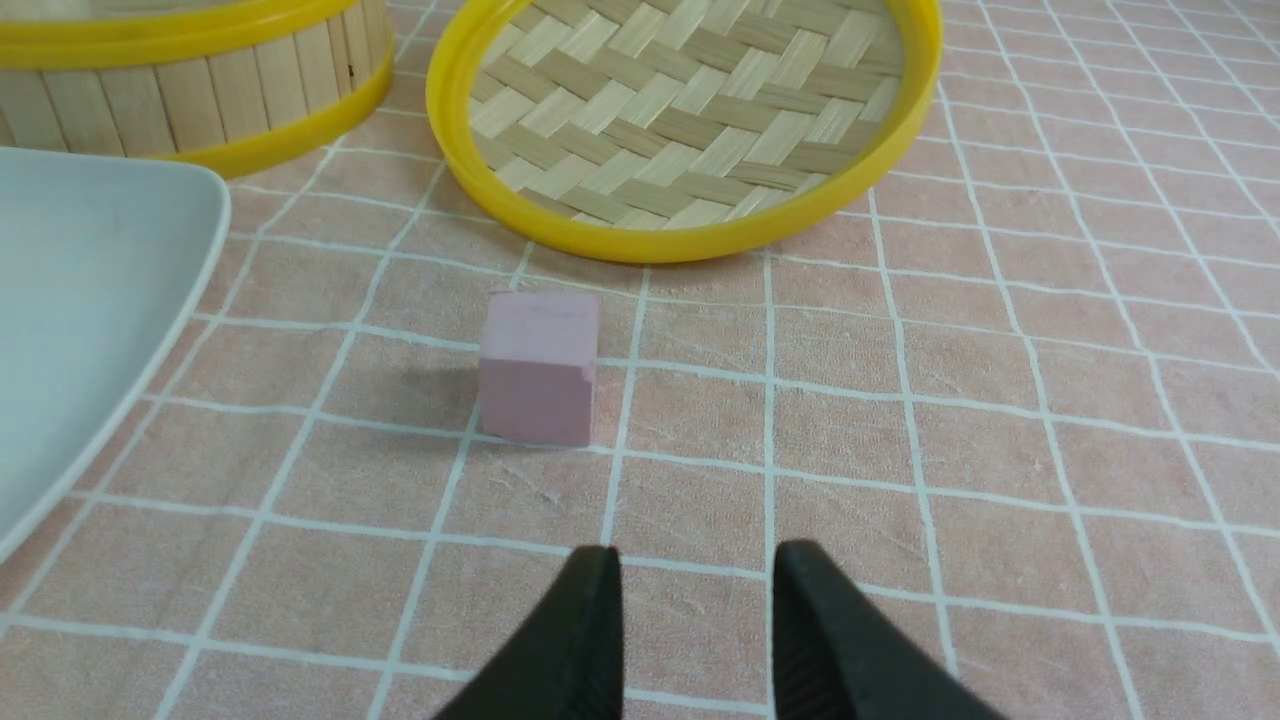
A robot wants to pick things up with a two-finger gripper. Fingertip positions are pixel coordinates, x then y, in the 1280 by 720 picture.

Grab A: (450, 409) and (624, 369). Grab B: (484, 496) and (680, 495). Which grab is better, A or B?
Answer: A

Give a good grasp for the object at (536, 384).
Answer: [[452, 384], [628, 393]]

